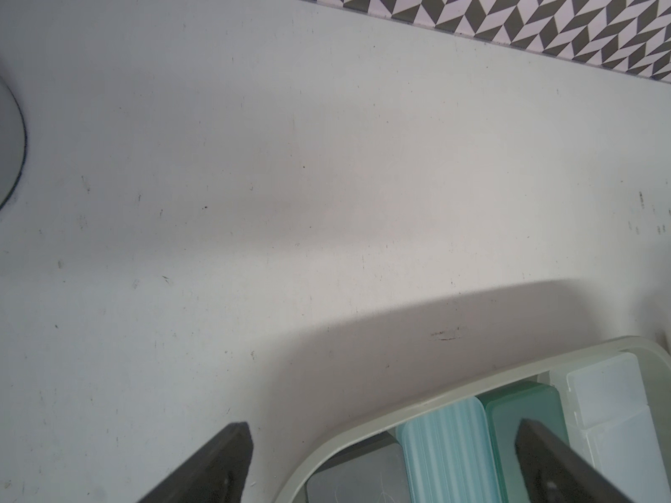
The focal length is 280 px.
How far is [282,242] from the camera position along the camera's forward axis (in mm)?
230

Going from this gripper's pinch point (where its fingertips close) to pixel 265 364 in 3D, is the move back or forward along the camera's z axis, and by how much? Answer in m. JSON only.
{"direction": "forward", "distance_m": 0.118}

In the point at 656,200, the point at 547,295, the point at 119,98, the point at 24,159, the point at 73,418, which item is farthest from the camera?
the point at 656,200

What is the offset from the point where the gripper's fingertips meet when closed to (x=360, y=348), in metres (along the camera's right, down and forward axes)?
(0.013, 0.022, 0.134)

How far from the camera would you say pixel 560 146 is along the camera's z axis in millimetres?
319

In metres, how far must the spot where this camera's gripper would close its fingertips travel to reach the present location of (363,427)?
0.081

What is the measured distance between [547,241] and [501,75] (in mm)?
188

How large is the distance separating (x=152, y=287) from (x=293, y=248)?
0.100 m

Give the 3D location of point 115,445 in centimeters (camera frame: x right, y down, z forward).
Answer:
(-13.8, 11.6, 18.7)

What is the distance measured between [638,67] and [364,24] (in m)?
0.406

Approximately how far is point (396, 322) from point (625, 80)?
48.3 centimetres

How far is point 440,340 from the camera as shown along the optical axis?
0.243 meters

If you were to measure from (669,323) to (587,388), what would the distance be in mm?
215

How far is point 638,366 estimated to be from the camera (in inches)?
9.27

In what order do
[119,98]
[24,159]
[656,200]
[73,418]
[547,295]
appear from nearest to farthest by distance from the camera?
[73,418] → [24,159] → [119,98] → [547,295] → [656,200]

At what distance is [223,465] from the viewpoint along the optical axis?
0.079 m

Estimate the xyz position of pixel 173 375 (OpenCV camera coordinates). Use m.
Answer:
(-0.109, 0.080, 0.199)

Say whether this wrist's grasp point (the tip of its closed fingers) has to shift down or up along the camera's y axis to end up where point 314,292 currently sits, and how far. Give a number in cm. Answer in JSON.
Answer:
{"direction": "up", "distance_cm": 2.2}

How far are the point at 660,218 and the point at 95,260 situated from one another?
1.994 ft

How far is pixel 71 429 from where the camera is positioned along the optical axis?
18.4 cm

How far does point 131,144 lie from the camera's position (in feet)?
0.729

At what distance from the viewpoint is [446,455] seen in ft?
0.662

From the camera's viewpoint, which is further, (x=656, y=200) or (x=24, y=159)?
(x=656, y=200)

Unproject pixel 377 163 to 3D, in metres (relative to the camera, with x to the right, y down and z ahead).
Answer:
(0.040, -0.076, 0.262)

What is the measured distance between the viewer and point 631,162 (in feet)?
1.134

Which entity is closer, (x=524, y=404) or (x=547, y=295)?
(x=524, y=404)

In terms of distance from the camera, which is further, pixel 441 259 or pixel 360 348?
pixel 441 259
